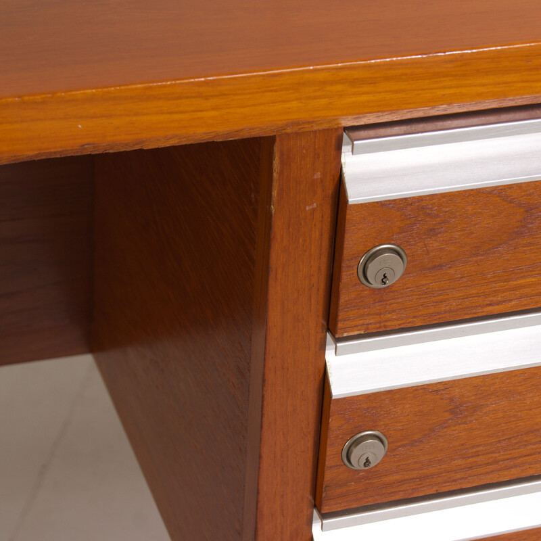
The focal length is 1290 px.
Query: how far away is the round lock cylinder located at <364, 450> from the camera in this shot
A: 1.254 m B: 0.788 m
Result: B: 0.788 m
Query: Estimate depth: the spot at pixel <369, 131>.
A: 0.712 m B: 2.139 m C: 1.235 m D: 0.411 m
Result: A: 0.712 m
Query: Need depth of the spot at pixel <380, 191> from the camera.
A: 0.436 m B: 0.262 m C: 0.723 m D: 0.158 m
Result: C: 0.723 m
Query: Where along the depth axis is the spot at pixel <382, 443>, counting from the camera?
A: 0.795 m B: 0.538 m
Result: A: 0.795 m
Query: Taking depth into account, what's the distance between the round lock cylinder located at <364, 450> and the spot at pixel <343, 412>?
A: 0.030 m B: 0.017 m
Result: A: 0.030 m
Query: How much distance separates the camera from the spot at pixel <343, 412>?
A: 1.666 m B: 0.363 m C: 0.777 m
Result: C: 0.777 m
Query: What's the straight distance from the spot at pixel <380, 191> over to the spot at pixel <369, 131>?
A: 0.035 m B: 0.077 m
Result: A: 0.035 m
